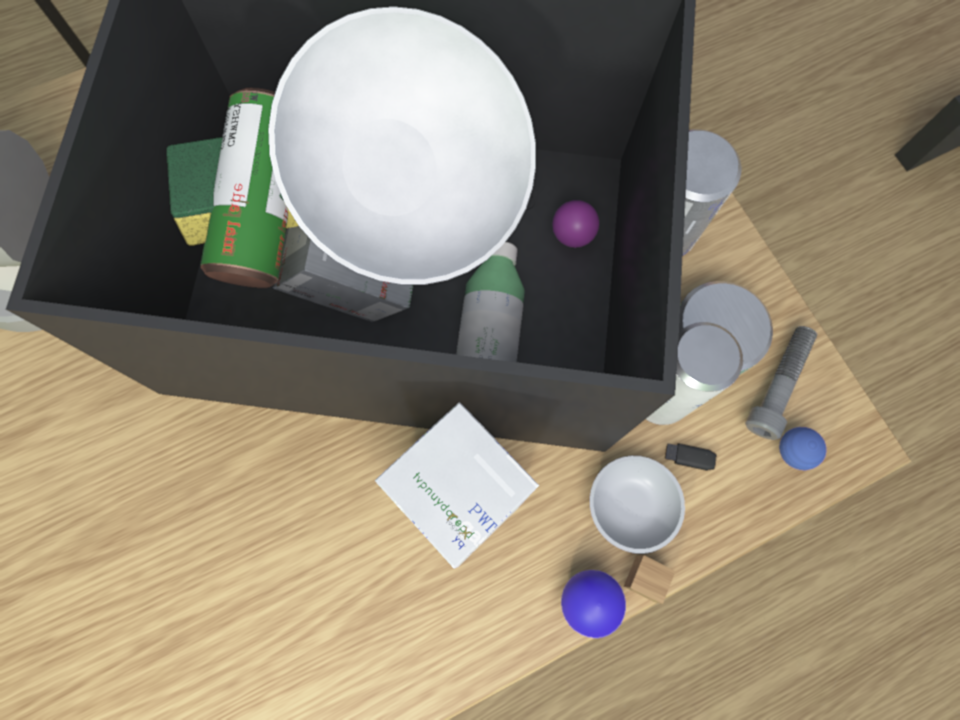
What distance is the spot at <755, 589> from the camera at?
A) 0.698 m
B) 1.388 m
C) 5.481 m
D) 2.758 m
B) 1.388 m
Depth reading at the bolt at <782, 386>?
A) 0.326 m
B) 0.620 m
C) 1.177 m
B) 0.620 m
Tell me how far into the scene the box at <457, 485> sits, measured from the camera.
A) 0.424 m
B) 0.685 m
A) 0.424 m
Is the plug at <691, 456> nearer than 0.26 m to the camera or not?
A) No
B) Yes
A) No
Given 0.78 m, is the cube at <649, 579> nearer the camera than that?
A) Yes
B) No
A) Yes
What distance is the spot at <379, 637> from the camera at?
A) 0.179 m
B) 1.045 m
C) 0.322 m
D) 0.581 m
D) 0.581 m
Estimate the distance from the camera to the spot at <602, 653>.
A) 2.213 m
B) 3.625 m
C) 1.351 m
C) 1.351 m
